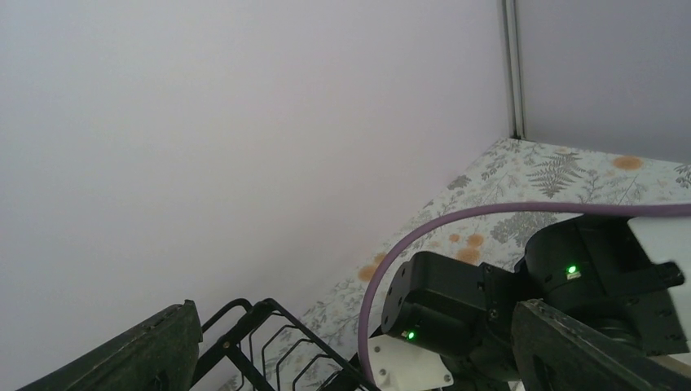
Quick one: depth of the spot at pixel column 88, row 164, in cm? 37.8 centimeters
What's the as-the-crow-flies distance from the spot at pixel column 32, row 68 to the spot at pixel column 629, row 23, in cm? 86.6 centimeters
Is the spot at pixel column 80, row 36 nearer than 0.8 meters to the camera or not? yes
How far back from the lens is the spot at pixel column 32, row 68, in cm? 33.4 centimeters
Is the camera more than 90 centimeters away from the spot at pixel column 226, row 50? no
